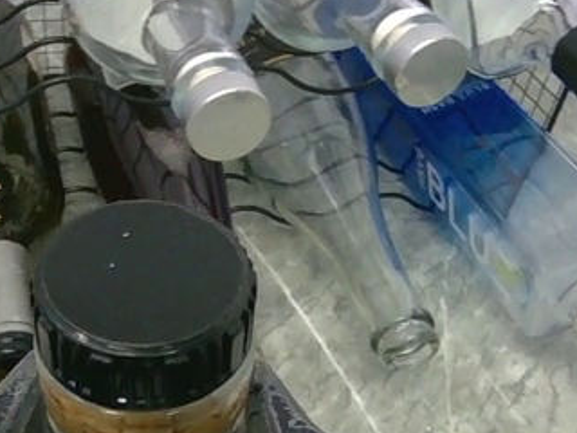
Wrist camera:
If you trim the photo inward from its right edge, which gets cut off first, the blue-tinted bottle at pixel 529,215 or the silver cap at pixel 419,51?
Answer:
the blue-tinted bottle
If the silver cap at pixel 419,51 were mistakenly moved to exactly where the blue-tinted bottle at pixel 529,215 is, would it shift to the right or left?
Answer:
right
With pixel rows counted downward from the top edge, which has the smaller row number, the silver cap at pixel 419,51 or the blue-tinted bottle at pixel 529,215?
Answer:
the silver cap
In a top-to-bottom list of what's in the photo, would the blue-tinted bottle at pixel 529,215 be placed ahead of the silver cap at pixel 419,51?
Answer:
no
